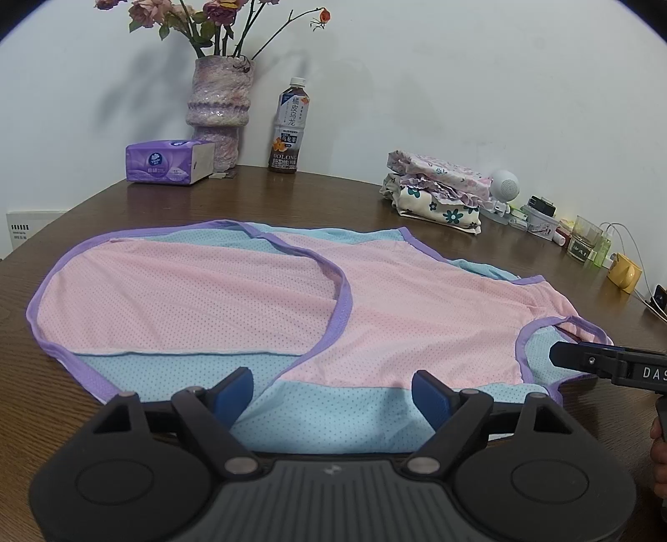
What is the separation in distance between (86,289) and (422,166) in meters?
0.47

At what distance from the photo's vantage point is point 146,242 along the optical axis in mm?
259

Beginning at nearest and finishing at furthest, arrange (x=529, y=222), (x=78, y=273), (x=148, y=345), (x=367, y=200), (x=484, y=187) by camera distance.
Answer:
(x=148, y=345)
(x=78, y=273)
(x=484, y=187)
(x=367, y=200)
(x=529, y=222)

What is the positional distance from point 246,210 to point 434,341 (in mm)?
297

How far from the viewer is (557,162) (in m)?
0.66

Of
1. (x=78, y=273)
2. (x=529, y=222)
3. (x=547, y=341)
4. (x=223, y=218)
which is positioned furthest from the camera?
(x=529, y=222)

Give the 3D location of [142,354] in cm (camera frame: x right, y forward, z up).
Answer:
(-11.7, 16.3, -3.2)

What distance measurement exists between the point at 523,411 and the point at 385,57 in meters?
0.74

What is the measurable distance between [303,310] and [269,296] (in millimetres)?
29

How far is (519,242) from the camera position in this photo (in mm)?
573

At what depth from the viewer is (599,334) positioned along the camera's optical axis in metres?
0.26

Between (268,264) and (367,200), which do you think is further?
(367,200)

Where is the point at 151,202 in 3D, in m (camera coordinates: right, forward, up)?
(-0.258, 0.369, 0.141)

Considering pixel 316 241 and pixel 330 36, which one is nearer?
pixel 316 241

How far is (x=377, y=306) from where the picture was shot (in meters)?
0.24

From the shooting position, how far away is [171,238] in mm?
280

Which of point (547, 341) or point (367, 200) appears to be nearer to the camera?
point (547, 341)

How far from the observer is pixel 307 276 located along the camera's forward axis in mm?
264

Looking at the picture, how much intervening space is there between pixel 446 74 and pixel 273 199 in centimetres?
53.0

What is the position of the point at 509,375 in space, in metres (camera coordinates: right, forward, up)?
(0.135, 0.208, -0.056)

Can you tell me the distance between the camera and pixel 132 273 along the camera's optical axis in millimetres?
224

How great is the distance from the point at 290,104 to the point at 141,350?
0.56 meters

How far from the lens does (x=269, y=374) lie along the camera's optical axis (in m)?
0.17
